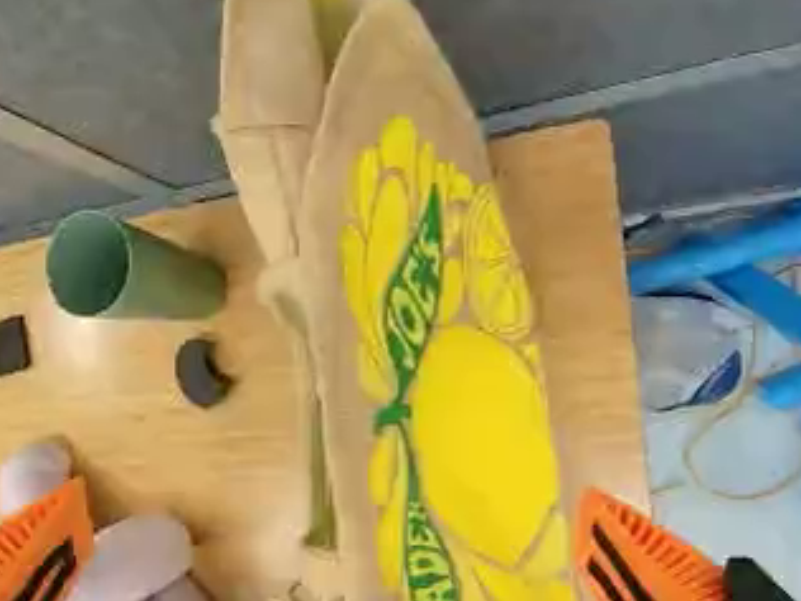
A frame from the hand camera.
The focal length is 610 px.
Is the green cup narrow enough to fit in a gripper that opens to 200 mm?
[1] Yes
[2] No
1
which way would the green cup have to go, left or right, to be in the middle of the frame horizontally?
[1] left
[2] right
2
